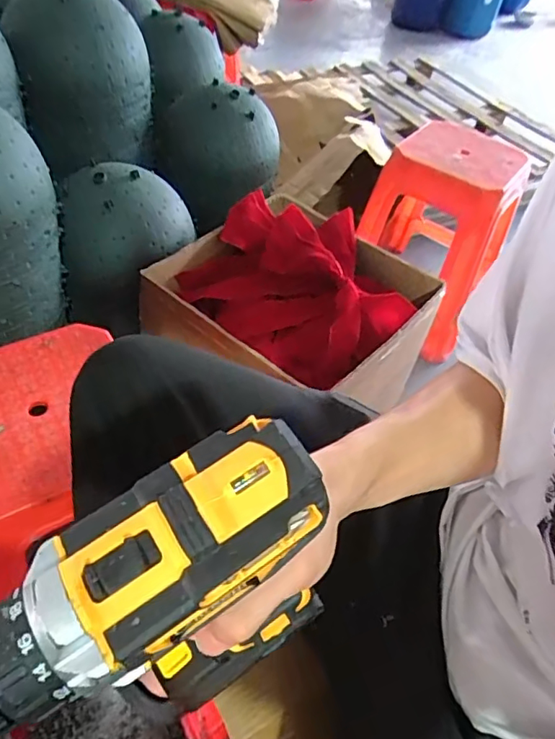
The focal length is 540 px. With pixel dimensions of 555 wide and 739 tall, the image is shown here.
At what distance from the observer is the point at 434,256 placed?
6.205 ft

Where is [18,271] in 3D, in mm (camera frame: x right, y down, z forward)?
(-391, -149, 813)

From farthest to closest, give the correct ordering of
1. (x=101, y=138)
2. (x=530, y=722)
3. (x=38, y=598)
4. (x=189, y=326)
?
(x=101, y=138), (x=189, y=326), (x=530, y=722), (x=38, y=598)

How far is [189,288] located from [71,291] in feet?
0.731

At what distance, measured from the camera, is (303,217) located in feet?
3.525

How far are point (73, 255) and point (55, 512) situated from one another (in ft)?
1.730

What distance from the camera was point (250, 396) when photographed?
21.14 inches

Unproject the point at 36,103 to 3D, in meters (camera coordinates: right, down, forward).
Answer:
(-0.492, -0.544, 1.096)

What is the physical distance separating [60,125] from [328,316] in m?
0.704

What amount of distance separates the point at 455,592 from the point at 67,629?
13.60 inches

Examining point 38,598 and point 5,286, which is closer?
point 38,598

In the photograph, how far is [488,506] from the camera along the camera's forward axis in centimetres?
46.1

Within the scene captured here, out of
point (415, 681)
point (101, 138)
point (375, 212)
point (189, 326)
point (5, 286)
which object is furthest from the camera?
point (375, 212)

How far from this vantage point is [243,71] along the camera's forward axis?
2.345m

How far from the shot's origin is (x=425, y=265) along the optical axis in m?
1.890

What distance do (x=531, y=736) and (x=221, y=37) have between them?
192.8 centimetres

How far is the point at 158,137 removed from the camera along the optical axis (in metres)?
1.343

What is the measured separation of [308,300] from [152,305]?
0.306m

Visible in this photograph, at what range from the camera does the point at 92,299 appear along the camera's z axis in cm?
106.0

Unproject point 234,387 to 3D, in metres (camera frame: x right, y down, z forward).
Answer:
(-0.042, 0.017, 0.538)

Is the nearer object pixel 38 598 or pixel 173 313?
pixel 38 598

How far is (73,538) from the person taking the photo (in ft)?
0.684

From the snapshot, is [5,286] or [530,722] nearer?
[530,722]
